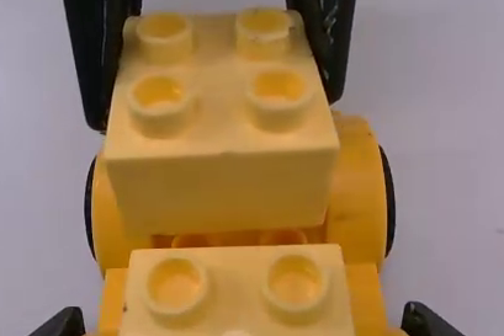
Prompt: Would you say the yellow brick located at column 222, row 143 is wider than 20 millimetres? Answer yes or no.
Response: yes

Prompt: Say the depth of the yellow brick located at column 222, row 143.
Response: It's about 70 millimetres away.

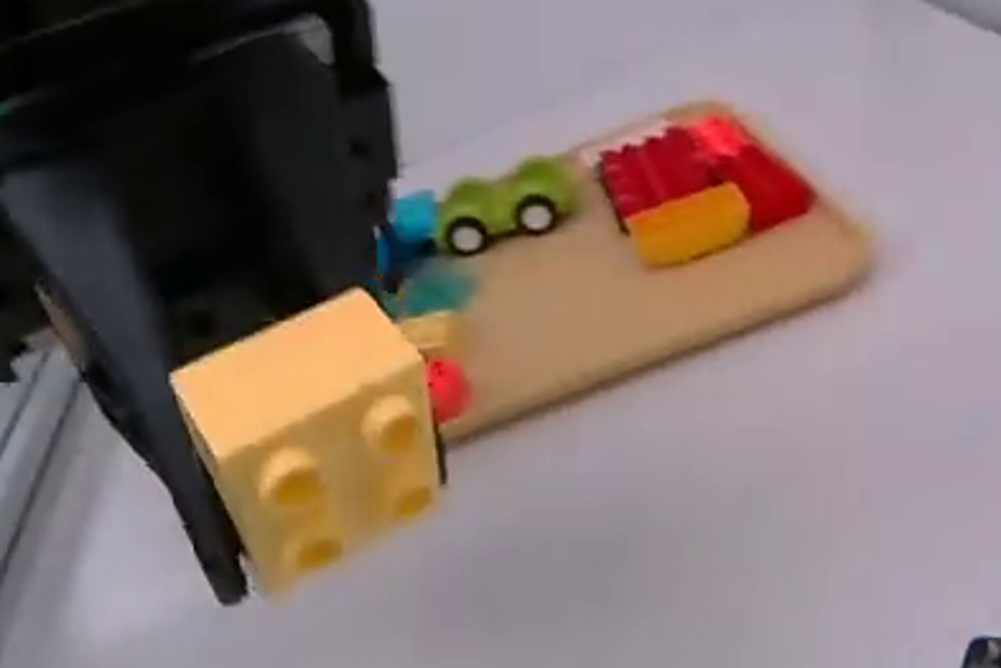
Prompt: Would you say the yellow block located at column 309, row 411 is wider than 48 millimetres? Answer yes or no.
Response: no

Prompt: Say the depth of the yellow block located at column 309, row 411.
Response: It's about 134 millimetres away.

